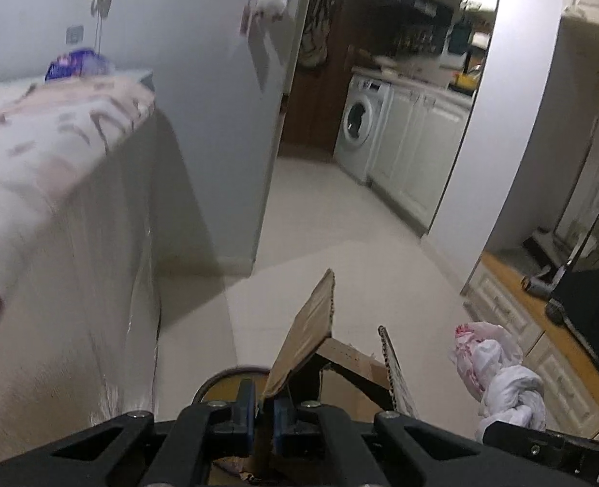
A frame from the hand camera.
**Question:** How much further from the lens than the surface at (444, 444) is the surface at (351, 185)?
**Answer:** Around 8.8 feet

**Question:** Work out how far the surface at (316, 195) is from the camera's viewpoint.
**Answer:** Around 7.9 feet

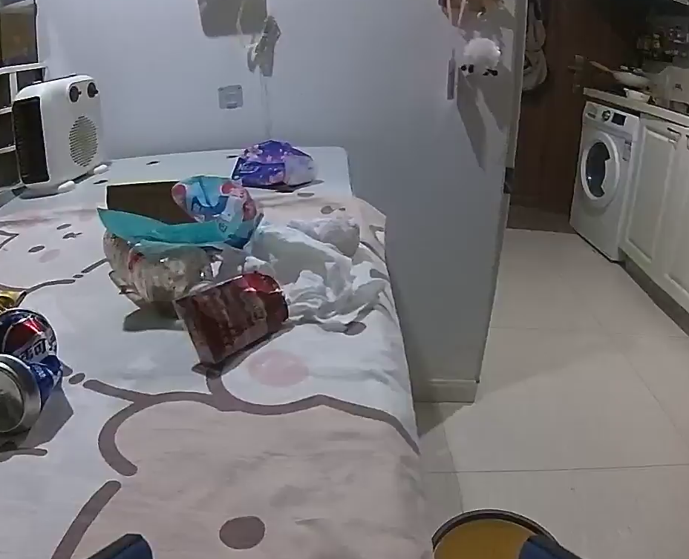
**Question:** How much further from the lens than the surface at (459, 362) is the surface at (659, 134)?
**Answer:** Around 2.3 feet

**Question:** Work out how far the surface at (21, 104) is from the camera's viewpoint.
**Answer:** Around 3.0 feet

